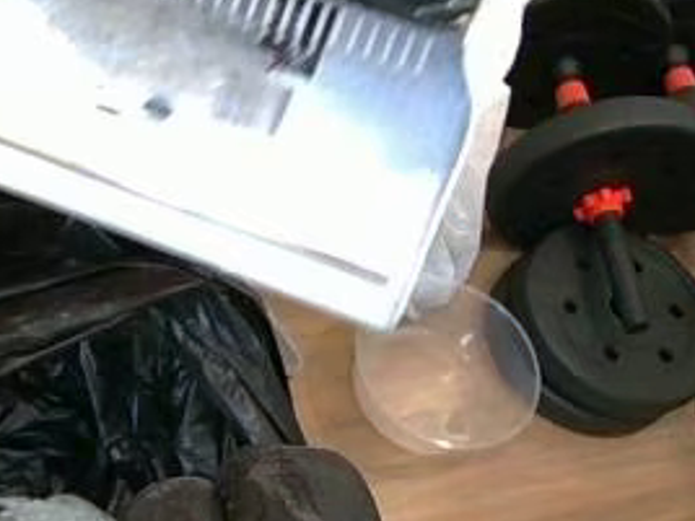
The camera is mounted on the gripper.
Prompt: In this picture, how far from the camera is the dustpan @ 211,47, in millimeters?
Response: Close to 445 millimeters.

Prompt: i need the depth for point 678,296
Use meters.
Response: Point 678,296 sits about 1.069 meters away.

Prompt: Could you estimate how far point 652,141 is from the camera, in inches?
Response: I'd estimate 39.6 inches.

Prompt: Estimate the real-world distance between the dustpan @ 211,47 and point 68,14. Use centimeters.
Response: Looks like 6.5 centimeters.

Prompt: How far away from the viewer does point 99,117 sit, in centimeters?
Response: Maybe 46.2 centimeters.

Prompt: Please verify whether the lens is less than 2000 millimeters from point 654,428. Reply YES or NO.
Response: YES

